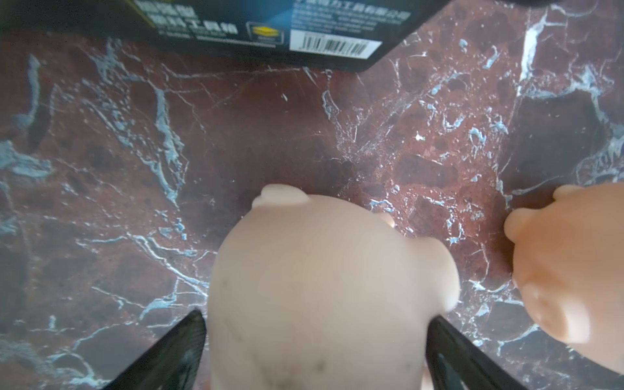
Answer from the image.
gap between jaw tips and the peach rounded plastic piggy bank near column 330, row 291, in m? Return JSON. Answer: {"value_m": 0.033}
